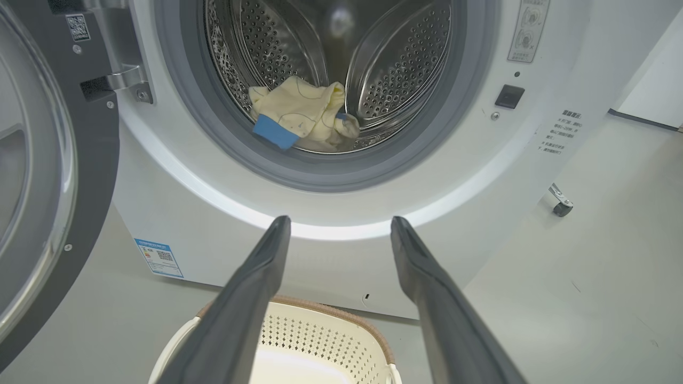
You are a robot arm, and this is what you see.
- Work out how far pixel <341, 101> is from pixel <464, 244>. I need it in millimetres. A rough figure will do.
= 276
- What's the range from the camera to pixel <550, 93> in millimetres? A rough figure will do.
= 245
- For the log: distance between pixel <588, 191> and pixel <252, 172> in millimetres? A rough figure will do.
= 1383
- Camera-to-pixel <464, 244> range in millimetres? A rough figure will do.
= 371
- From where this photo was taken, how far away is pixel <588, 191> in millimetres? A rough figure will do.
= 1075
